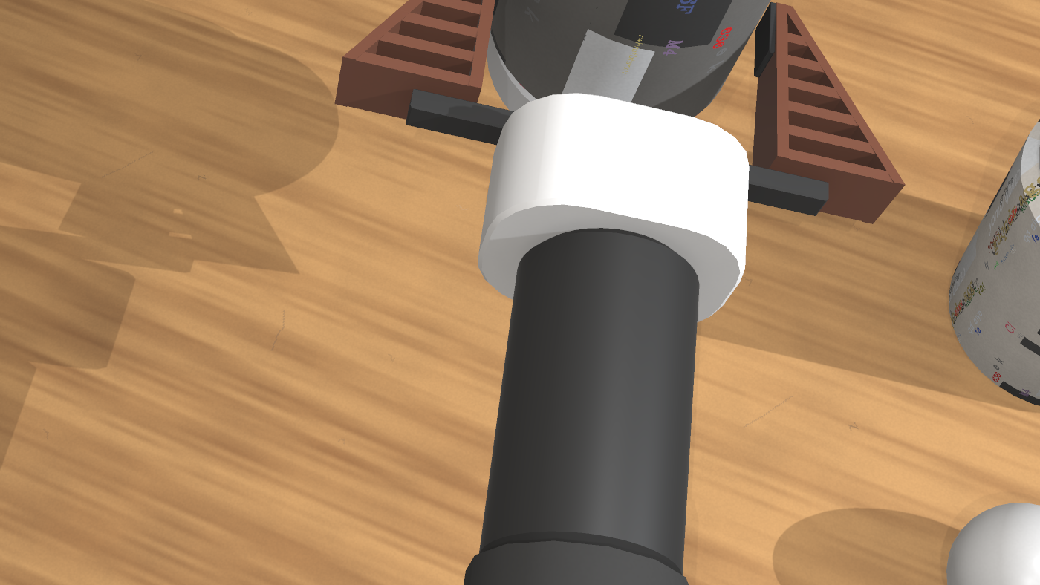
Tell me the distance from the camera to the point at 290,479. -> 456 millimetres
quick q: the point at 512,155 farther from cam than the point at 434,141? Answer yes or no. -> no
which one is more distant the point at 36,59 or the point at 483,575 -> the point at 36,59
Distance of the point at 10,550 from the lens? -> 444 millimetres
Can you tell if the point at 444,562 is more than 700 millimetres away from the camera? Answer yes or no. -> no
